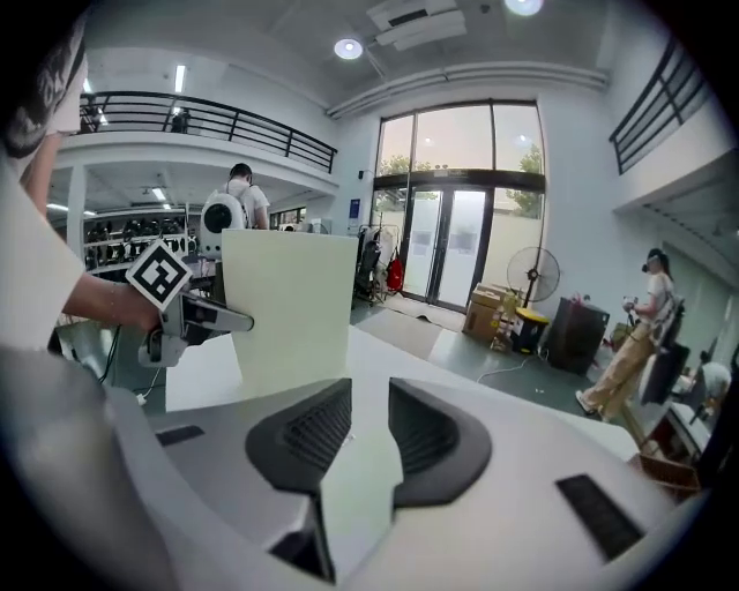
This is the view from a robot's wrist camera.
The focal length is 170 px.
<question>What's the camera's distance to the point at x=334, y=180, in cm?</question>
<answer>389.6</answer>
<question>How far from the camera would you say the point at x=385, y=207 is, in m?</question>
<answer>3.716</answer>
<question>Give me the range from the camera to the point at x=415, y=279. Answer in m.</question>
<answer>3.571</answer>
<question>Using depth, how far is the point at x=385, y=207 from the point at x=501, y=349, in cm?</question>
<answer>352.1</answer>
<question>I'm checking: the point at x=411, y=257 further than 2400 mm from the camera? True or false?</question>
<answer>true</answer>
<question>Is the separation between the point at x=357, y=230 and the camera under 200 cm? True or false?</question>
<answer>false</answer>
